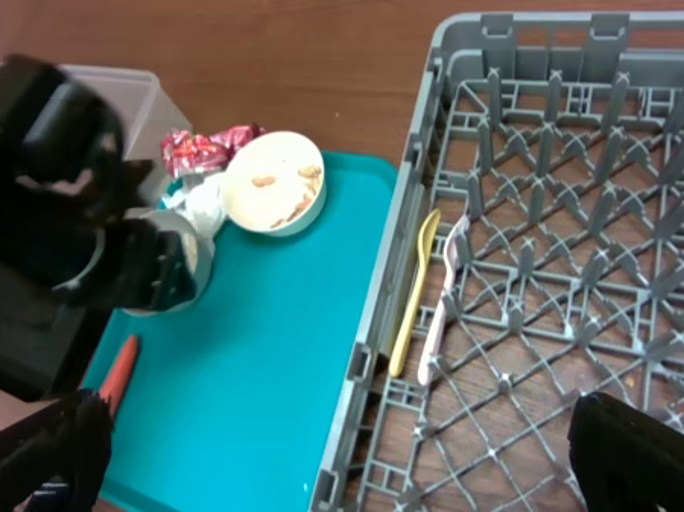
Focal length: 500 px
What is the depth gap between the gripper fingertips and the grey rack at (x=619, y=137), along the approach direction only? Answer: 0.321 m
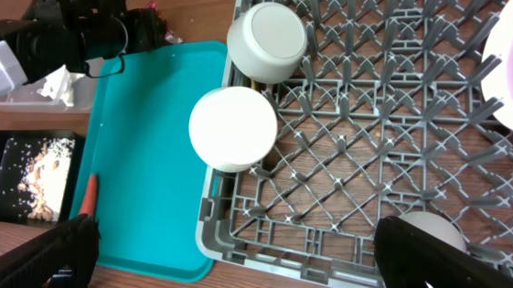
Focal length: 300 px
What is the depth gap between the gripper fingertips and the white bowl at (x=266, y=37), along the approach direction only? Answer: 0.335 m
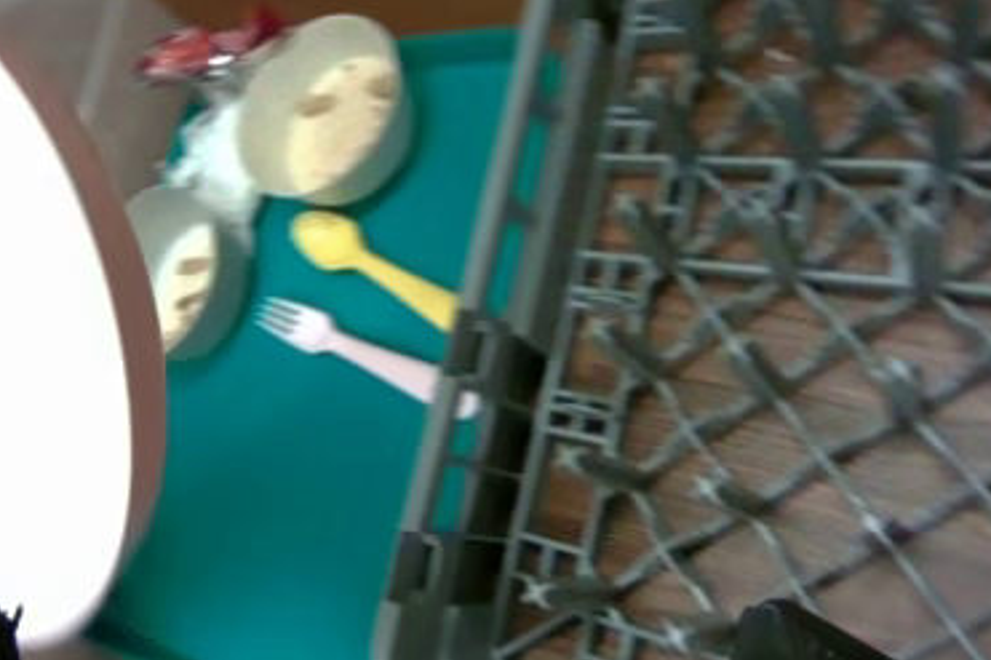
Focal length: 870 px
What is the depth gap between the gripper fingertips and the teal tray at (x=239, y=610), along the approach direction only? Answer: 0.321 m
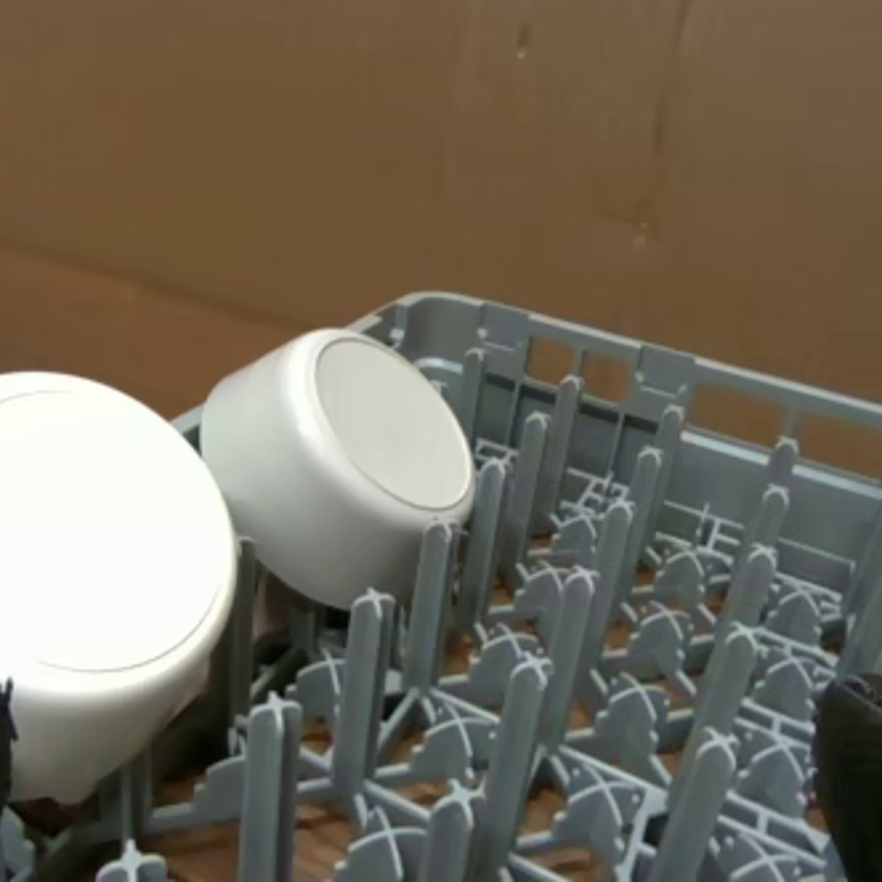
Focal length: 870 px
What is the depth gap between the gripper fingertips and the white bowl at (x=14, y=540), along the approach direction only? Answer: 0.114 m
